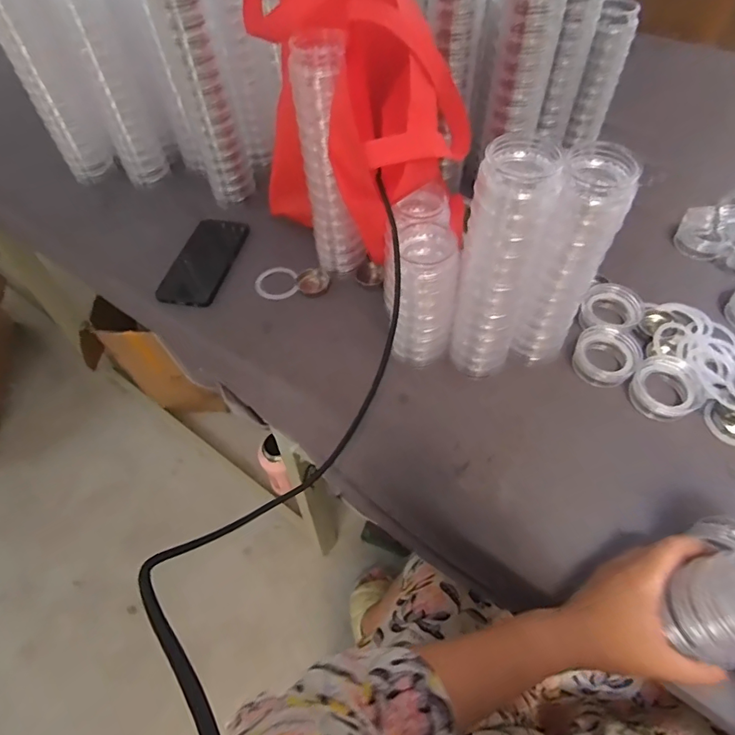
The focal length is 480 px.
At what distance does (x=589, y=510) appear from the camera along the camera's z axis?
46.9cm

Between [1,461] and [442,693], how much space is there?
1448 mm

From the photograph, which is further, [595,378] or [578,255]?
[595,378]

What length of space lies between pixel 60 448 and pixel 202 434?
0.423 metres

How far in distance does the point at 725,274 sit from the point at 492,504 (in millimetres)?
471

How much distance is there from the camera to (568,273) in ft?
1.511

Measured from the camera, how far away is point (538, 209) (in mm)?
399

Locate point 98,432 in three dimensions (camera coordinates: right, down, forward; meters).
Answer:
(-0.752, 0.181, 1.343)

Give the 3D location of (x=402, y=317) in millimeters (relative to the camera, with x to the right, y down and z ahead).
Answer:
(38, -55, 519)

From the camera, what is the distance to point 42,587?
3.634 feet

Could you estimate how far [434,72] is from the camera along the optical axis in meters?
0.454

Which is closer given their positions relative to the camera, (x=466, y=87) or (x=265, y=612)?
(x=466, y=87)

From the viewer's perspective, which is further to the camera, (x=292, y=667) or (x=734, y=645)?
(x=292, y=667)

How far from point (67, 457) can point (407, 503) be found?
118.7 centimetres

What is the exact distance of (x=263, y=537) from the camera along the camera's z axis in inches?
44.59

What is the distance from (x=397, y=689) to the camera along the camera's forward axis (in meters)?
0.333

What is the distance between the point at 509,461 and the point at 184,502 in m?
0.963

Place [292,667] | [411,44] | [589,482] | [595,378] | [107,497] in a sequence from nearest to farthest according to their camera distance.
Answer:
[411,44]
[589,482]
[595,378]
[292,667]
[107,497]

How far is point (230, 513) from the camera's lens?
1.158 m

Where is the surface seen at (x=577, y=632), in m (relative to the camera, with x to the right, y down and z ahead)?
(0.157, 0.198, 0.357)

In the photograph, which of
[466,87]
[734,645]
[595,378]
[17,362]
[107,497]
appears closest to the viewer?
[734,645]

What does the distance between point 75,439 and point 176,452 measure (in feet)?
1.042

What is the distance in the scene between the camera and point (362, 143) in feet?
1.387
